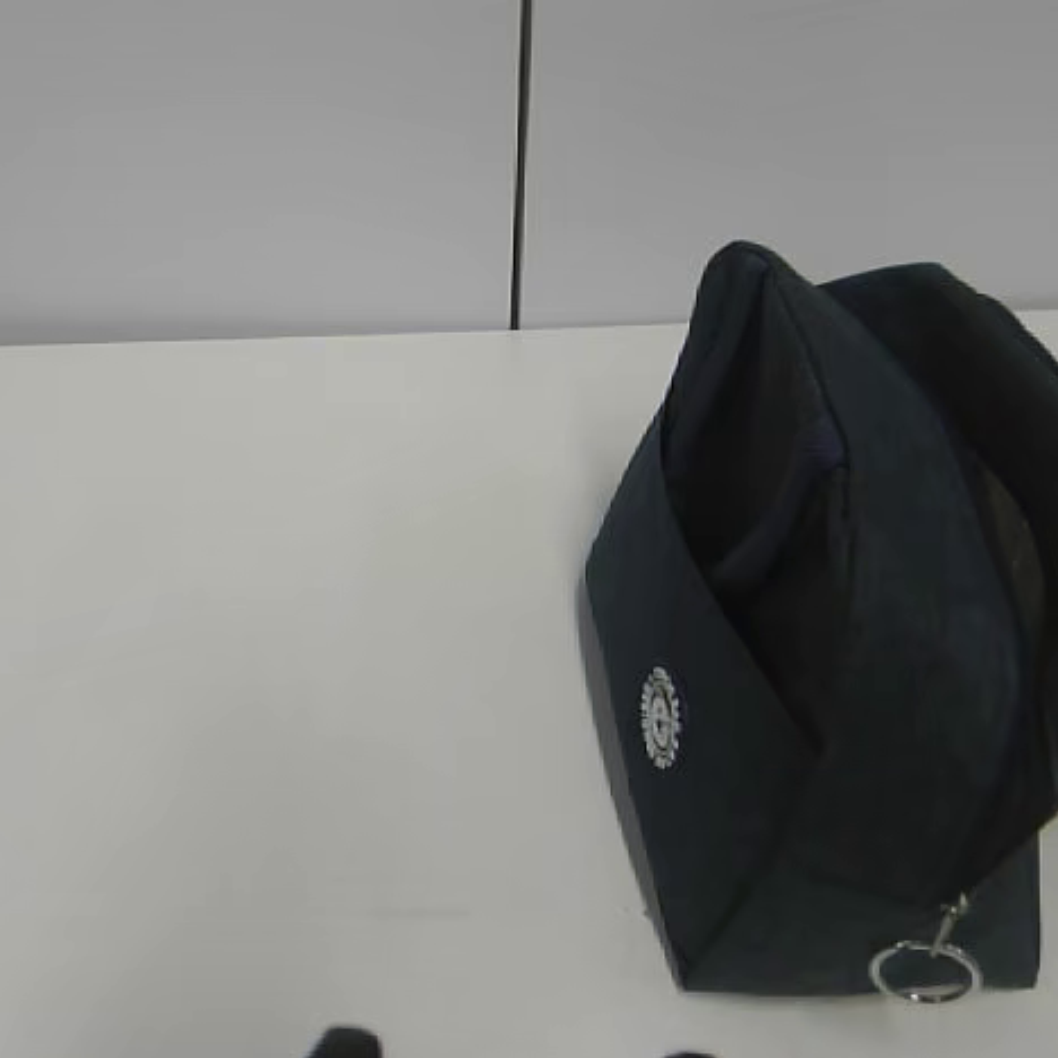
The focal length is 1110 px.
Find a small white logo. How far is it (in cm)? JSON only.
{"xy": [658, 695], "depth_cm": 38.5}
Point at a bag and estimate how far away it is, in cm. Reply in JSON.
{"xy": [885, 586], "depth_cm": 28.5}
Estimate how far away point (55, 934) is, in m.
0.376
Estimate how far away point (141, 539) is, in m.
0.536
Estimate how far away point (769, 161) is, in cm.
66.2
